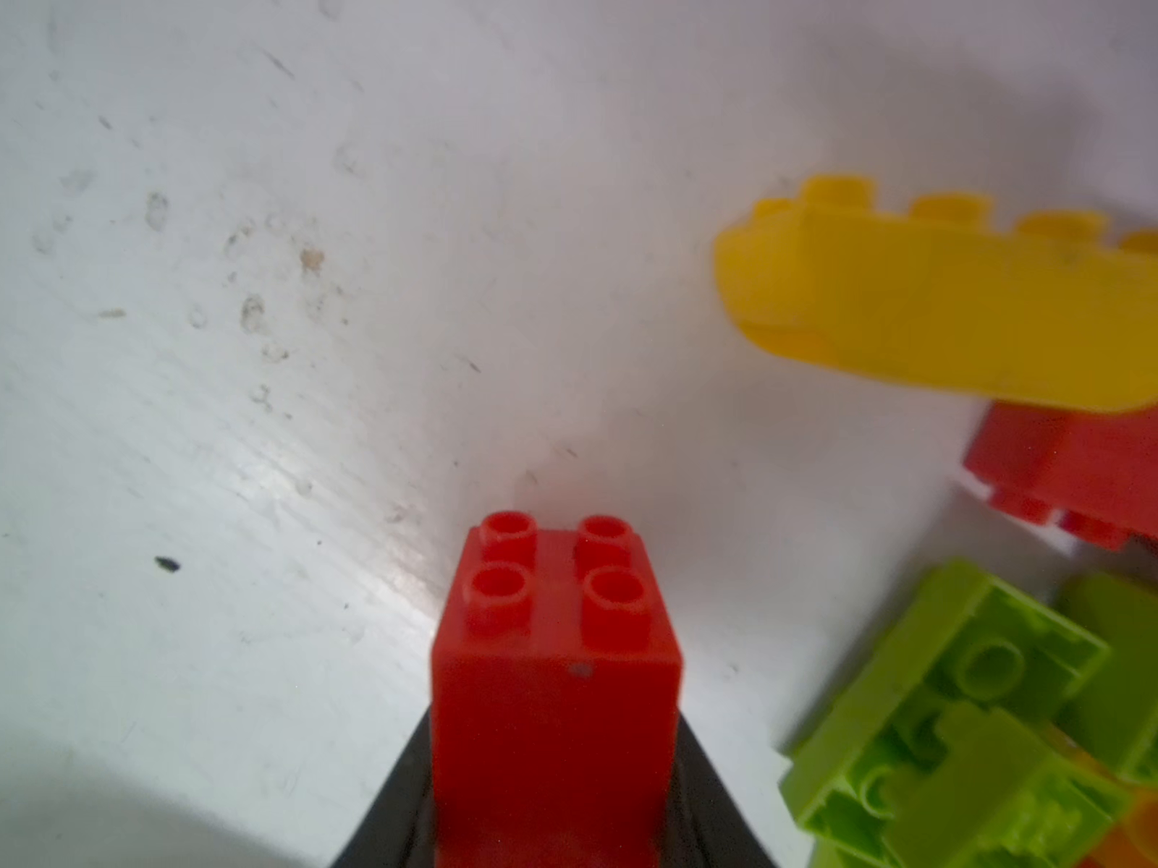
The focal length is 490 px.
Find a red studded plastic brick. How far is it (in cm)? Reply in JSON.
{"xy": [554, 655], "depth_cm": 6.5}
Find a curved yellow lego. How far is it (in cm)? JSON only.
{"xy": [1046, 317], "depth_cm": 6.3}
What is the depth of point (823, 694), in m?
0.114
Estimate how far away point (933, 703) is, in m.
0.098
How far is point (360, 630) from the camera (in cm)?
10.7
